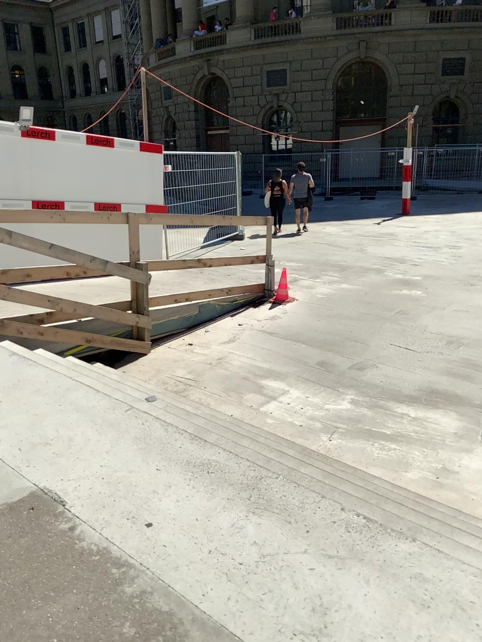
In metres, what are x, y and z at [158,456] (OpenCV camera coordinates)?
(-0.38, 0.63, 2.43)

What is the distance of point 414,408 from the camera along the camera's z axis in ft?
14.9

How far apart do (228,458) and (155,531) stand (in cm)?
52

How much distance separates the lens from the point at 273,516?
6.63 feet

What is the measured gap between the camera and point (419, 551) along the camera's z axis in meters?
1.83

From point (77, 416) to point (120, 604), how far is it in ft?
4.36

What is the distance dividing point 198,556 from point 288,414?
293cm

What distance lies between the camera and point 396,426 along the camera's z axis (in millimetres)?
4305

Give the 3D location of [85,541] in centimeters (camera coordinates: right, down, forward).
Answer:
(-57, 81, 195)

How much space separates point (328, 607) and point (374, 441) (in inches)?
102

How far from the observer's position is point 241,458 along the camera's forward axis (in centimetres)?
242

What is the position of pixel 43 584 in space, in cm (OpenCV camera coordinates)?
(-66, 88, 177)

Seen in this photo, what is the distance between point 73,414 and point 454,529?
194cm

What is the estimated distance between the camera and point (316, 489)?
2.57m

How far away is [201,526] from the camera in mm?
1989

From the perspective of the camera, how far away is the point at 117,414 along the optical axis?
2852mm

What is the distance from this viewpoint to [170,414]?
9.63 ft
